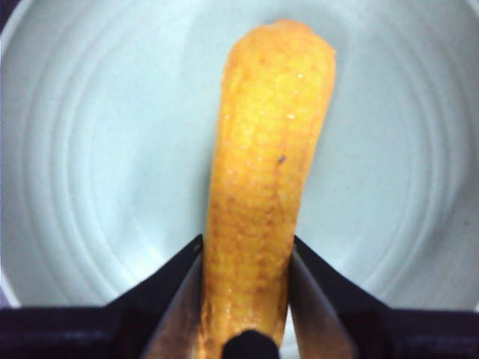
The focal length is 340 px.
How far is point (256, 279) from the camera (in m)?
0.105
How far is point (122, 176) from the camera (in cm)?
14.4
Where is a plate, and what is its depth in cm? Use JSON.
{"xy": [110, 82], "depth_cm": 13.9}
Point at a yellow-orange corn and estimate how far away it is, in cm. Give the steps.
Location: (278, 76)
Opposite edges: (210, 183), (300, 198)
Size in pixels = √((300 − 210)² + (198 − 183)²) = 91 px
Physical size ≈ 2.9 cm
Depth = focal length × physical size / size in pixels = 340 × 2.9 / 91 = 10.8 cm
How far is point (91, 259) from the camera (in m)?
0.143
